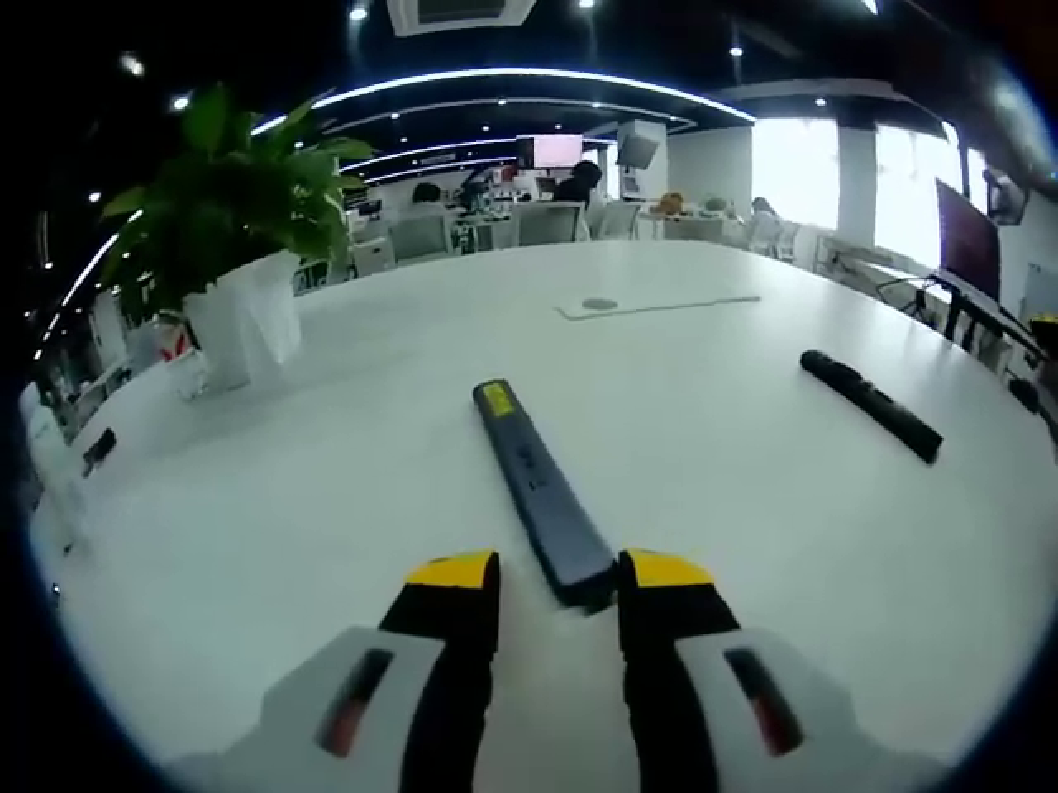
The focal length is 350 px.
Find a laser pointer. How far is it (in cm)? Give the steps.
Location: (539, 484)
Edges: (516, 508), (568, 482)
Apparent span = √((568 − 516)² + (508 − 482)²) = 58 px
Actual span ≈ 2.4 cm
Depth = focal length × actual span ÷ apparent span = 350 × 2.4 ÷ 58 = 14.5 cm
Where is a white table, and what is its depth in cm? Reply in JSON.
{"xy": [298, 479], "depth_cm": 16.3}
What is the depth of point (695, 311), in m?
0.362
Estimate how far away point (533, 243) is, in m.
1.972
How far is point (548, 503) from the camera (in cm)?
13.5
